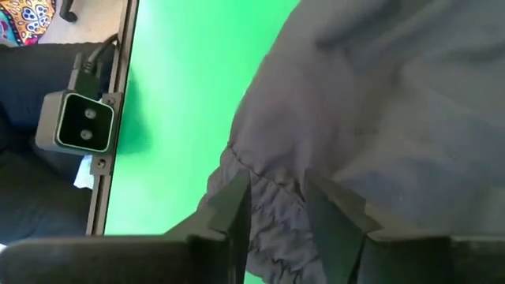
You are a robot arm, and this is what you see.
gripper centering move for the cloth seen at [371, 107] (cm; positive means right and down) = 7.3, -1.5
